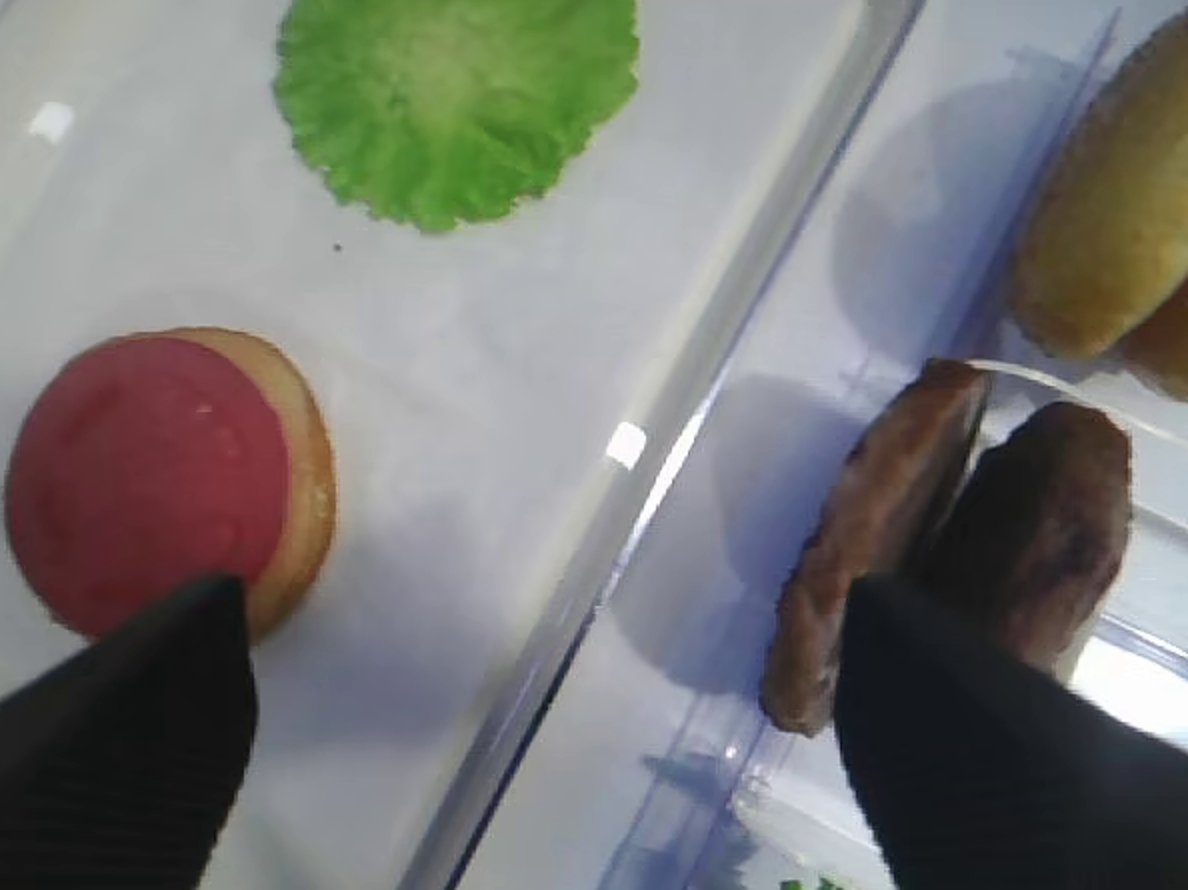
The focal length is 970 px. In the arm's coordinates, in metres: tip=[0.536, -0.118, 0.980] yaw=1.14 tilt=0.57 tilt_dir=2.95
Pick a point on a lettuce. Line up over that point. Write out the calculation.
Lettuce: at (439, 95)
Spot straight below the gripper: (634, 639)
Error right in the picture: about -0.061 m
Error up in the picture: about 0.170 m
Picture right, in the arm's axes = (cos(yaw), sin(yaw)) = (cos(1.14), sin(1.14)) = (0.418, 0.909)
Picture up, in the arm's axes = (-sin(yaw), cos(yaw)) = (-0.909, 0.418)
Move = error right * picture right + error up * picture up = -0.061 * (0.418, 0.909) + 0.170 * (-0.909, 0.418) = (-0.180, 0.016) m
New position = tip + move = (0.536, -0.118) + (-0.180, 0.016) = (0.356, -0.102) m
Distance to move = sqrt((-0.180)^2 + 0.016^2) = 0.181 m
Lined up before the move (within 0.02 m)? 0.181 >= 0.02, so no
